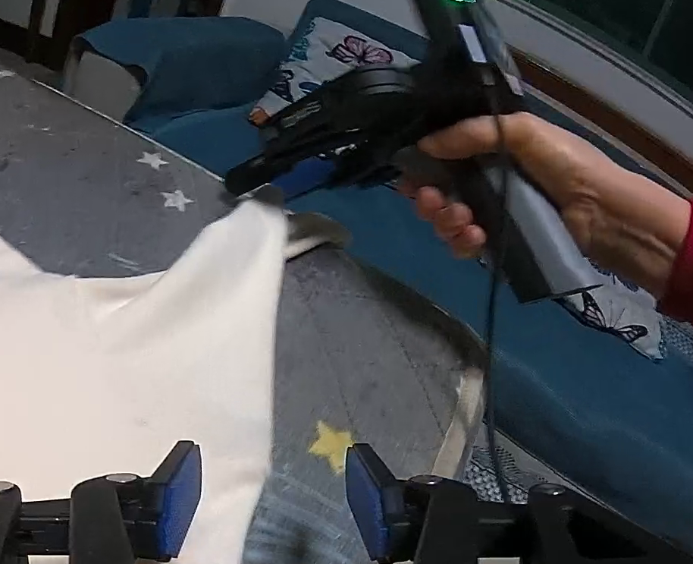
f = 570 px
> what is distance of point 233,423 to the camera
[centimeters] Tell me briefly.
Depth: 20.7 centimeters.
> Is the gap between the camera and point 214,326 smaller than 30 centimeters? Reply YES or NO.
YES
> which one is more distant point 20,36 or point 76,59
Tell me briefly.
My answer is point 20,36.
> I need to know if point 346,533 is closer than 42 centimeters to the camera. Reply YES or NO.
YES
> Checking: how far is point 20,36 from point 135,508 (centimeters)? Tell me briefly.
They're about 287.7 centimeters apart.
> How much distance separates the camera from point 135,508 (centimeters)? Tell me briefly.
It's roughly 9.5 centimeters from the lens.
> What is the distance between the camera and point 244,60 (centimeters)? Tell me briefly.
Estimated at 142.1 centimeters.
